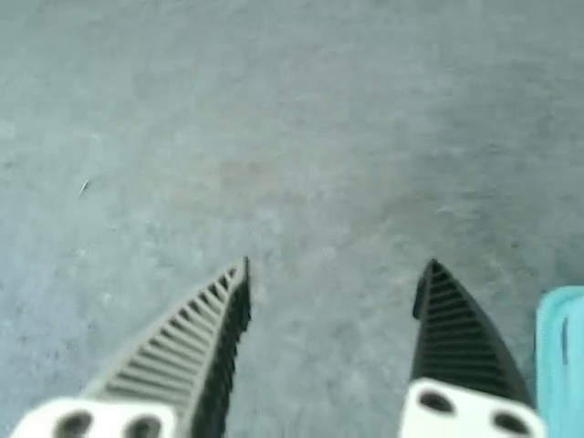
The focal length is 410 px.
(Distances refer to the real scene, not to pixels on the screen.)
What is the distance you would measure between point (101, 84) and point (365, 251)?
0.774 feet

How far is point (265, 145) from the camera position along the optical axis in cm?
28.8

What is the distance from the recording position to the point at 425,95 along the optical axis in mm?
275

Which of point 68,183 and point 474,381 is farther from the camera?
point 68,183

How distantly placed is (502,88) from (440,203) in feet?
0.28

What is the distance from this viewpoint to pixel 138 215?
29.4 centimetres

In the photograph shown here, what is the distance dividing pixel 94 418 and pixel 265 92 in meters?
0.26

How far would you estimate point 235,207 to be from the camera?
0.931 feet

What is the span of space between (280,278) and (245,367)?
0.198 ft

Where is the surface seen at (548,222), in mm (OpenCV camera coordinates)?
(158, 0, 252)

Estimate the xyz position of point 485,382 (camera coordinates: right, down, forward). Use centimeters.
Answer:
(3.8, 3.2, 8.1)

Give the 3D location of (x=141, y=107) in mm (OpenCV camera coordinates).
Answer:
(-111, -85, 308)

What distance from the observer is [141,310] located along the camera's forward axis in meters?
0.28

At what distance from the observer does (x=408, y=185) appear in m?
0.27

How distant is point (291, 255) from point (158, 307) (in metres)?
0.10

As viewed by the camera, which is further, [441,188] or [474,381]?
[441,188]

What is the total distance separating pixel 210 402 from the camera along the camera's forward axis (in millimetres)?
85

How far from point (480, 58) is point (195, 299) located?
25.8 centimetres

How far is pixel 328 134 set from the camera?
28.2 cm

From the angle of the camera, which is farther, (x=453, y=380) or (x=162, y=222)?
(x=162, y=222)

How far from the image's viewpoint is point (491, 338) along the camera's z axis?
0.09m
